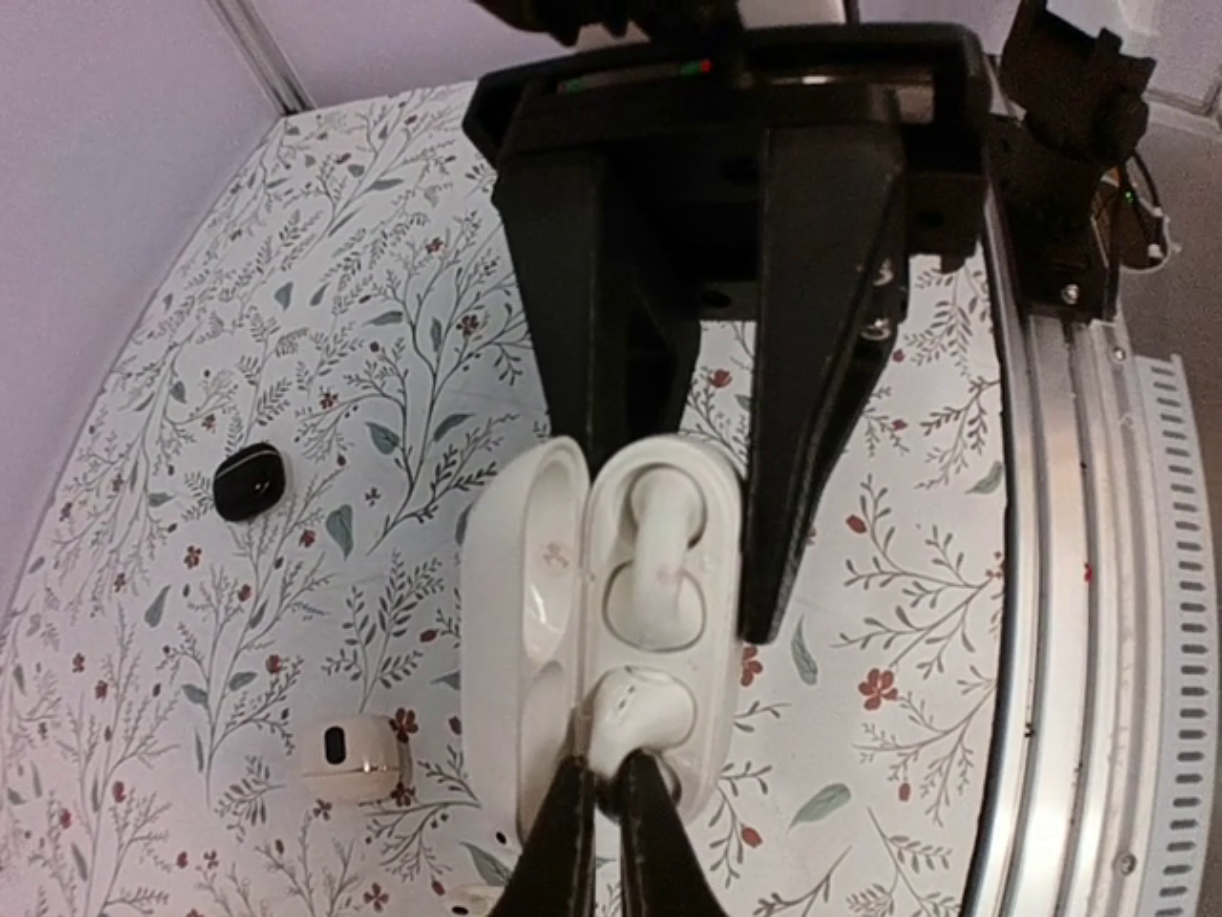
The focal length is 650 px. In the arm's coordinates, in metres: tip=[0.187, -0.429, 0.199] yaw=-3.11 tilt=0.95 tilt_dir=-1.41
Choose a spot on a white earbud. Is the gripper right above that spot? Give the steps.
White earbud: at (642, 711)
Going straight down, the gripper lands at: (687, 771)
Offset right in the image ≈ 0.006 m (as if seen from straight overhead; perspective puts the point's pixel left of the landing spot)
Offset up in the image ≈ 0.011 m
Image right, in the arm's axes = (cos(yaw), sin(yaw)) = (cos(-3.11), sin(-3.11)) = (-1.000, -0.032)
Image up, in the arm's axes = (-sin(yaw), cos(yaw)) = (0.032, -1.000)
Move = offset right * image right + offset up * image up = 0.006 * (-1.000, -0.032) + 0.011 * (0.032, -1.000) = (-0.006, -0.011) m
Target = tip + move = (0.187, -0.429) + (-0.006, -0.011) = (0.181, -0.440) m
Distance to move = sqrt((-0.006)^2 + (-0.011)^2) = 0.013 m
Lined up (within 0.02 m)? 0.013 < 0.02, so yes
